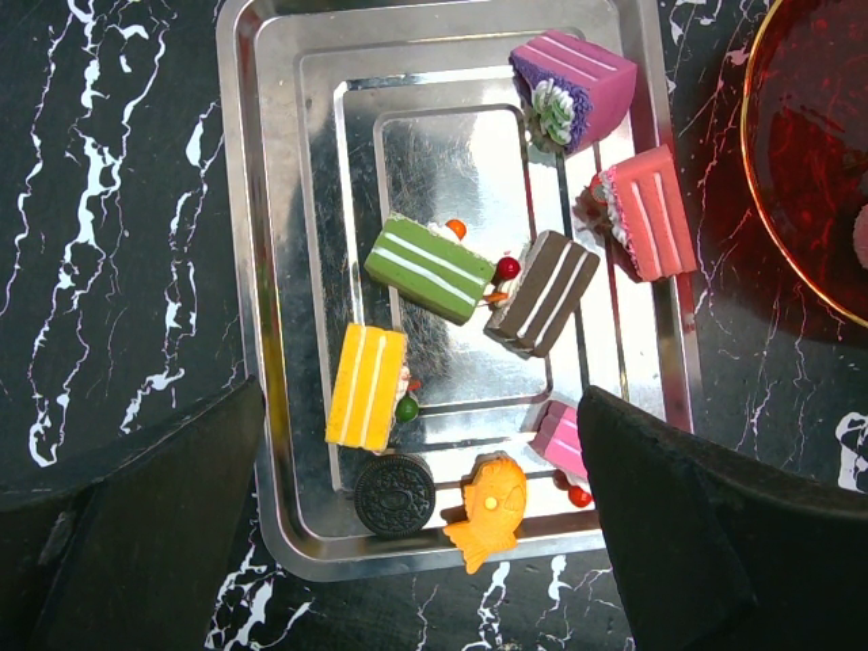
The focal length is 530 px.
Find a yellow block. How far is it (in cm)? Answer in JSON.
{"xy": [372, 353], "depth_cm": 27.8}
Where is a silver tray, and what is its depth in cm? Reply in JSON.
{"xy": [366, 111], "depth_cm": 31.3}
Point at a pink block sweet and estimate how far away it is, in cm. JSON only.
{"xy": [577, 84], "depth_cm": 27.1}
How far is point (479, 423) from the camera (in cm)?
30.9
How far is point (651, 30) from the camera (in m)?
0.308
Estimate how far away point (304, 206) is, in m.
0.310
